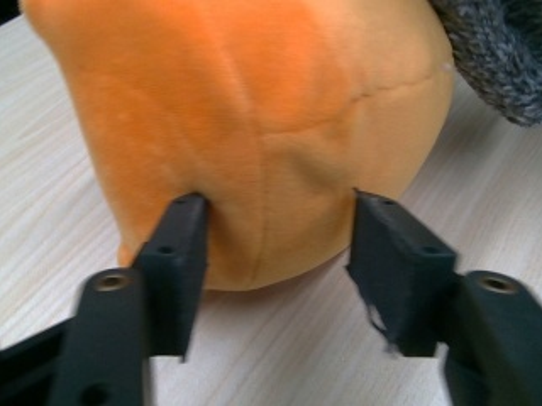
Query: Work out how far pixel (319,66) is from the camera's viewpoint.
Result: 10.4 cm
Query: How far into the scene is pixel (280,195), counting from the camera?
Result: 11.3 cm
Query: depth check: pixel (437,164) vs pixel (334,17), which is farther
Result: Pixel (437,164)
Query: Could you work out the distance between pixel (331,374) and pixel (334,17)?
Result: 11.9 cm
Query: Next, the distance between pixel (293,273) and pixel (231,126).
Result: 6.1 cm
